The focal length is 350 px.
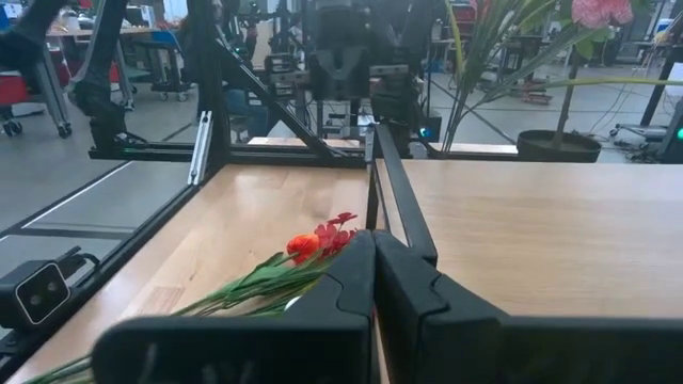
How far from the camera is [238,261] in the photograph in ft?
1.351

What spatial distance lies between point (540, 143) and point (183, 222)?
561mm

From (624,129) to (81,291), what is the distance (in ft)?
14.284

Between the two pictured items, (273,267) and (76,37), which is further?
(76,37)

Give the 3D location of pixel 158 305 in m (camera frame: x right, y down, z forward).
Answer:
(-0.182, 0.116, 0.346)

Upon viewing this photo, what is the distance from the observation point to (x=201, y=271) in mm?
395

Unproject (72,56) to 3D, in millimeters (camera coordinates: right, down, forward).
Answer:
(-2605, -1299, 3345)

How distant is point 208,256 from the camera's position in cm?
42.1

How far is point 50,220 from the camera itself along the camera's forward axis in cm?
197.3

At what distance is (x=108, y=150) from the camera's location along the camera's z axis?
27.63 inches

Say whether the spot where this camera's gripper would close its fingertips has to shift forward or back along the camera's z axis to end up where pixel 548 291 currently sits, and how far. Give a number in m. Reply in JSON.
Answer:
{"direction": "forward", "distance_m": 0.049}

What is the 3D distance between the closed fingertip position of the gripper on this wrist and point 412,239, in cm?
3.8

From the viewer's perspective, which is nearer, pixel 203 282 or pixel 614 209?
pixel 614 209

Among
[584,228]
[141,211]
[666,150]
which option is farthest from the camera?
[666,150]

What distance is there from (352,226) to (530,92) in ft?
16.207

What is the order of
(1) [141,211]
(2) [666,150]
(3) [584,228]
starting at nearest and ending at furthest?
1. (3) [584,228]
2. (1) [141,211]
3. (2) [666,150]

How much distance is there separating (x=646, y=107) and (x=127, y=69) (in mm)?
5739

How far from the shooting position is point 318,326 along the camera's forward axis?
0.034 meters

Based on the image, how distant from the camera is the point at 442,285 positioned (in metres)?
0.069

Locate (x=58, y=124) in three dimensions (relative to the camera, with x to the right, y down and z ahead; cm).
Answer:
(-270.0, -62.6, 329.6)

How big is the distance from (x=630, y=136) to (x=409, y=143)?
3.822m

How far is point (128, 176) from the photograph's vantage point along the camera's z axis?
253.5cm

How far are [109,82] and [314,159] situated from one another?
0.429 metres

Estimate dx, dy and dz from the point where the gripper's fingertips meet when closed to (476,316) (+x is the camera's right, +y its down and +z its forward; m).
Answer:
(0.012, 0.003, -0.051)

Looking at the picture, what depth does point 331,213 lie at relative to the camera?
517 millimetres

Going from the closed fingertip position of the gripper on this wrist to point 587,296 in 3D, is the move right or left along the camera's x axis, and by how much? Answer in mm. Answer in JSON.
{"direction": "right", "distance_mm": 102}

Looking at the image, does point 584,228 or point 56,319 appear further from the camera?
point 56,319
